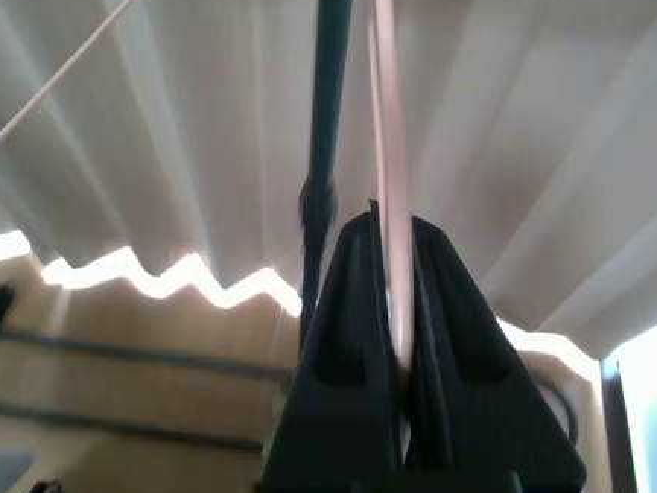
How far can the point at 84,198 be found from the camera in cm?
100.6

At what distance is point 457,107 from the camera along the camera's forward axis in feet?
2.389

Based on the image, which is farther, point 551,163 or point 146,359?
point 146,359

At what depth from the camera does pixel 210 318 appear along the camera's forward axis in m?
1.140

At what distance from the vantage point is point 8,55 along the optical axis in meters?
0.718

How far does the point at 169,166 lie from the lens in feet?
2.974

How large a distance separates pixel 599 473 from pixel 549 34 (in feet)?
3.074

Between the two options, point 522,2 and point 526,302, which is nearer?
point 522,2

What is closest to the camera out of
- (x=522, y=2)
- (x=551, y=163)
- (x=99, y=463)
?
(x=522, y=2)

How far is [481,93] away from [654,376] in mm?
715

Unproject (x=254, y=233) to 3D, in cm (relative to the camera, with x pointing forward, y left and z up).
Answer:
(108.0, 15.7, 2.8)

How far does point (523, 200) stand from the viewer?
2.744 ft

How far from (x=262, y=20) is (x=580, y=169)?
512 millimetres

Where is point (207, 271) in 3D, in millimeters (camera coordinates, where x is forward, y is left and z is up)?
(1175, 280, -59)

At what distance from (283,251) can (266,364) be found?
0.822 ft

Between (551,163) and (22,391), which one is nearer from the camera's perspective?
(551,163)

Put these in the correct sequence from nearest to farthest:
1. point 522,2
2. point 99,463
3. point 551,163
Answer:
point 522,2, point 551,163, point 99,463

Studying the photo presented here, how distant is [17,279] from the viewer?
3.791 feet

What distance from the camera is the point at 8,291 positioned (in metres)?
1.149

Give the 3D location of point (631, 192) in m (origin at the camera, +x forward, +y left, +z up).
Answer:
(0.745, -0.472, 0.084)

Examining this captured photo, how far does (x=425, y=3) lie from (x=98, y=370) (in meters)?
0.950

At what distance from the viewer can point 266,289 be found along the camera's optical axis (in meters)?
1.190

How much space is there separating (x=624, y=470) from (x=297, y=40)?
104.3 cm
